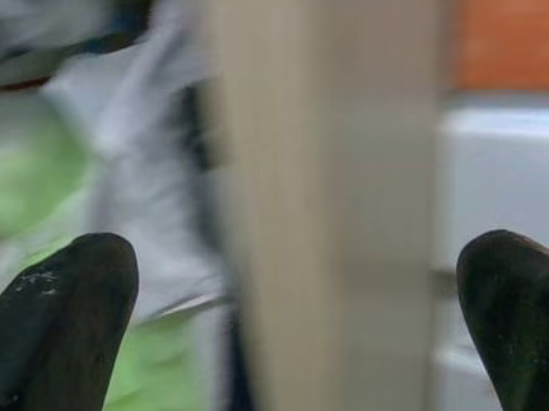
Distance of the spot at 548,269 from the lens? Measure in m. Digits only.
0.078
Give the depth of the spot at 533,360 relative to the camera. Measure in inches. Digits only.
3.0
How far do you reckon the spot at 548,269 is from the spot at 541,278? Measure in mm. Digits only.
3
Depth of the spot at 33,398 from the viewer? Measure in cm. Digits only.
5.9
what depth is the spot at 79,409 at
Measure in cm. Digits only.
7.3
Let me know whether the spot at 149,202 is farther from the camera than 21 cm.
yes
